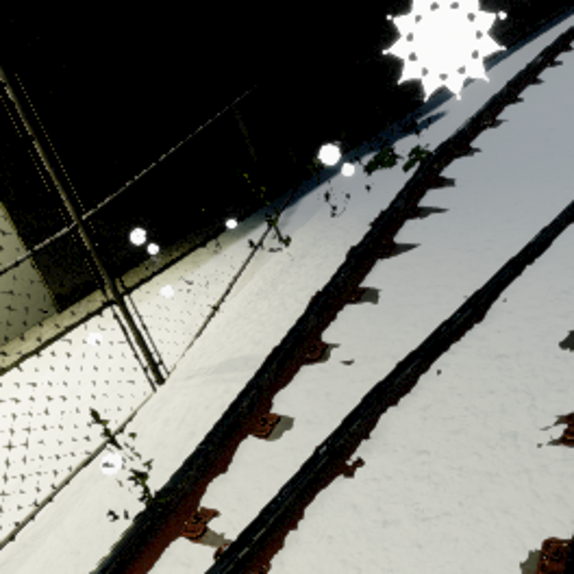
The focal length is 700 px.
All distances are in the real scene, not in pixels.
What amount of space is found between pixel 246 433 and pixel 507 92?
21.3 ft

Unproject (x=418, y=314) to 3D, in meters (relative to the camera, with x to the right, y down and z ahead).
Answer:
(0.91, 0.18, 4.65)

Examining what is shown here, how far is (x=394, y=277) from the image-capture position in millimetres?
5320

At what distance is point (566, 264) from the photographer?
4.52 metres

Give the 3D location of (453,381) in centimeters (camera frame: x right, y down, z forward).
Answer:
(95, 53, 386)

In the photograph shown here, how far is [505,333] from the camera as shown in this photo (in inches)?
160

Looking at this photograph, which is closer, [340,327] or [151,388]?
[340,327]

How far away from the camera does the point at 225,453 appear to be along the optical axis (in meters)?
3.99

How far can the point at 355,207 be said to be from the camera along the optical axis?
7083 millimetres

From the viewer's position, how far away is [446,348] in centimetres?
418

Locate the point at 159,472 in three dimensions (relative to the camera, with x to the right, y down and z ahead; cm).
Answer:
(-72, 108, 413)

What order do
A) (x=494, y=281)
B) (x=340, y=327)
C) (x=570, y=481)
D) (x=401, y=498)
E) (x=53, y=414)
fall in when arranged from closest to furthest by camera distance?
(x=570, y=481), (x=401, y=498), (x=494, y=281), (x=340, y=327), (x=53, y=414)

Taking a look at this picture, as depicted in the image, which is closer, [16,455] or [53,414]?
[16,455]

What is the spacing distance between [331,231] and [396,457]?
138 inches

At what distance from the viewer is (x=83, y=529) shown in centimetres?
403

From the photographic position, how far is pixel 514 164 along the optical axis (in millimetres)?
6582

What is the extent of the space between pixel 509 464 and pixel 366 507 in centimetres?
70

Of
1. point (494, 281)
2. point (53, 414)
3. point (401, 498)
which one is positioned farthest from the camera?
point (53, 414)

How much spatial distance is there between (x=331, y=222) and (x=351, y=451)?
371 cm

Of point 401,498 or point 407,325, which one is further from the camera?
point 407,325

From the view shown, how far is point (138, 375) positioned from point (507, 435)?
11.7 ft

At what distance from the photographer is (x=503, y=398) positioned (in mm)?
3565

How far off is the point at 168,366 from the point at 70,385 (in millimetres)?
1008
